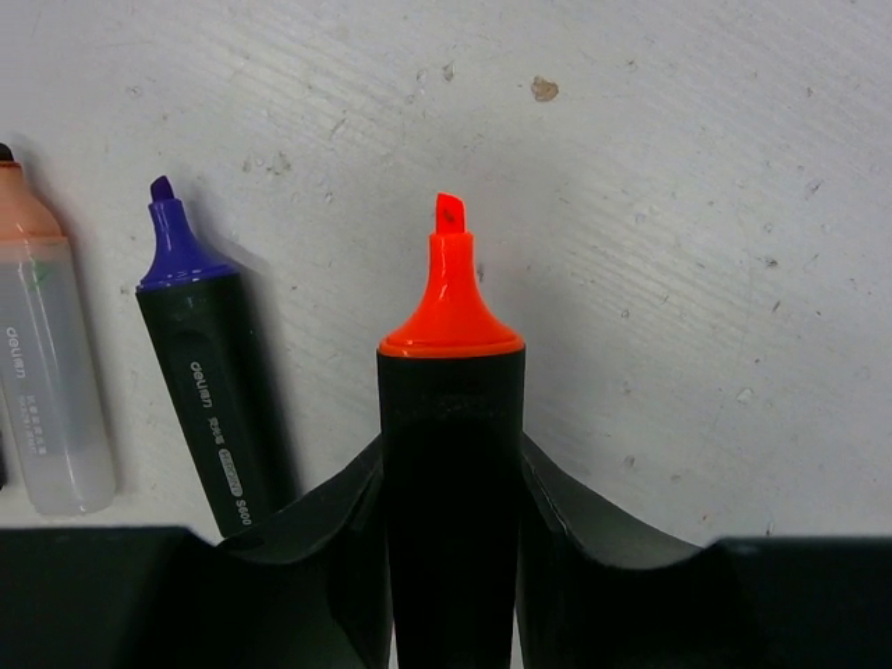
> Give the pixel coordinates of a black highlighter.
(450, 418)
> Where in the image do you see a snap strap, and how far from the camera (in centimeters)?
Not in this picture
